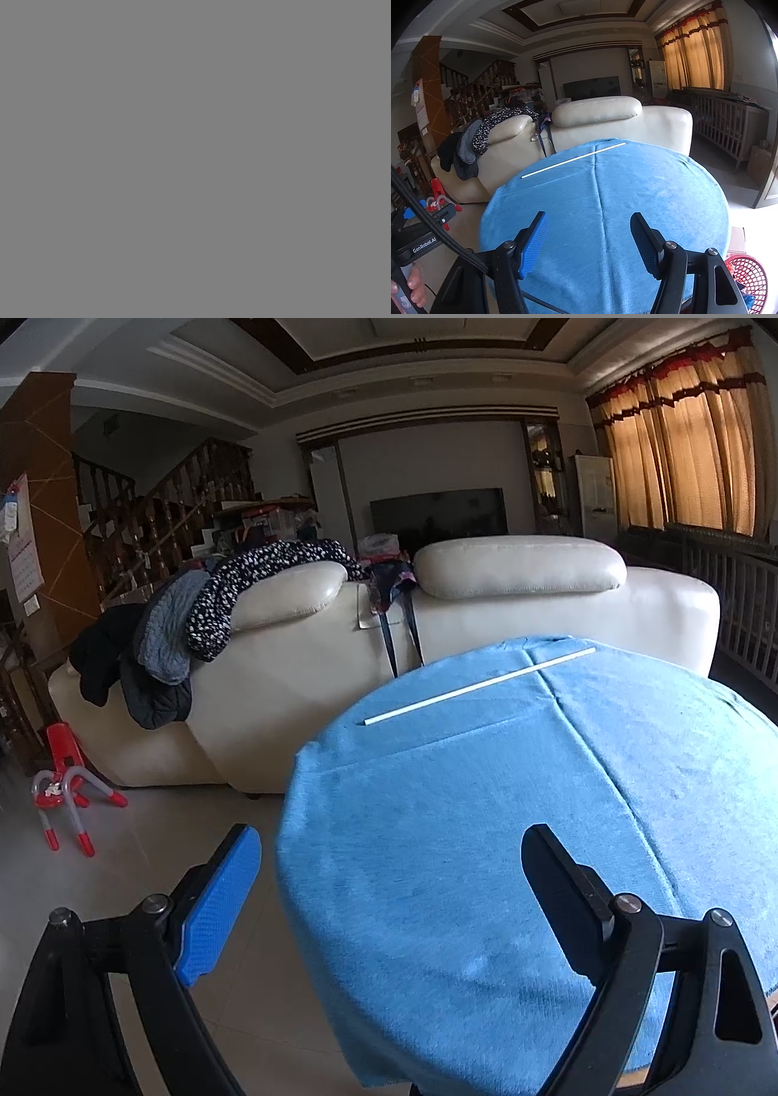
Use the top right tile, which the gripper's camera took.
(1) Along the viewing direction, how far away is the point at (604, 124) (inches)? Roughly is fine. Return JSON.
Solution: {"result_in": 35}
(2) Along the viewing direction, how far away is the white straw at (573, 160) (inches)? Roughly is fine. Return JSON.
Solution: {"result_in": 30}
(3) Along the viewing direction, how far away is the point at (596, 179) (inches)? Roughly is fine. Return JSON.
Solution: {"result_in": 22}
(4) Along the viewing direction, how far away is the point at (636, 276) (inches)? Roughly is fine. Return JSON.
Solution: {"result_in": 9}
